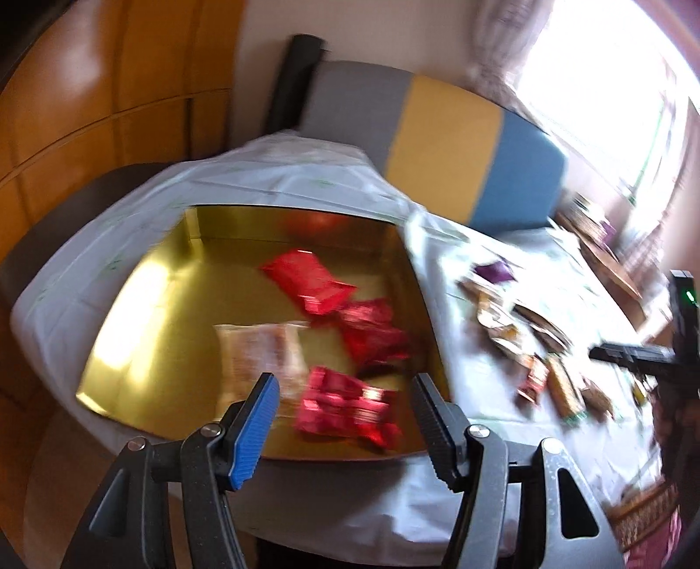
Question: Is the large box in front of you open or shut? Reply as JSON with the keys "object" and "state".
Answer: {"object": "box", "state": "open"}

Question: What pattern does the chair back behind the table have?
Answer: Wide grey, yellow and blue stripes

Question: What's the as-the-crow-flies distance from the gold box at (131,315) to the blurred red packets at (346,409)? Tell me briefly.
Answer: Approximately 0.215 m.

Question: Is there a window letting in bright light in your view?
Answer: Yes, there is a bright window at the upper right.

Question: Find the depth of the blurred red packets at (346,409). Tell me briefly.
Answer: Around 0.185 m.

